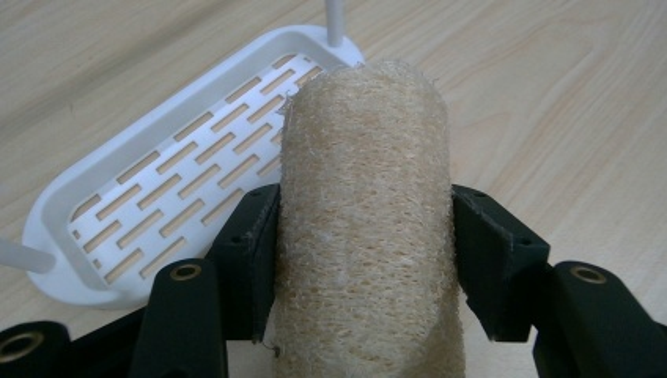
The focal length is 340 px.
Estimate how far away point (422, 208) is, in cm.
6.9
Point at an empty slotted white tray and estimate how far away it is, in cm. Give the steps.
Location: (118, 213)
Edges: (40, 288), (348, 38)
Size in the image = sqrt((348 - 40)**2 + (288 - 38)**2) = 397 px
Physical size ~ 16.8 cm
Depth = focal length * physical size / size in the image = 340 * 16.8 / 397 = 14.4 cm
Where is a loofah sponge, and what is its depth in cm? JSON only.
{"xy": [362, 213], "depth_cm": 6.6}
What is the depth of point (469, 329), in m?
0.128
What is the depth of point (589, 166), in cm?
15.8
